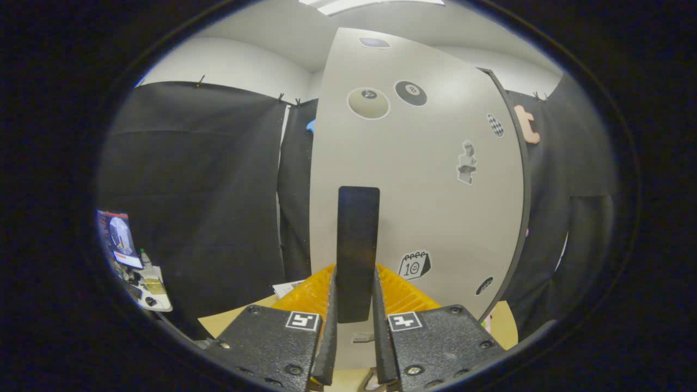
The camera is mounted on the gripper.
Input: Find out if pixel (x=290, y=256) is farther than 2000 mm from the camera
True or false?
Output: False
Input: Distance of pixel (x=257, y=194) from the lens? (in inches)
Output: 41
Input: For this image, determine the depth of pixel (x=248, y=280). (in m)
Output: 0.93
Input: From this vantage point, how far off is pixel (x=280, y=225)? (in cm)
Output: 115
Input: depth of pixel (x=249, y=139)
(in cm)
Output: 97
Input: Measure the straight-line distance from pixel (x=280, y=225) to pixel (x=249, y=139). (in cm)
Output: 73
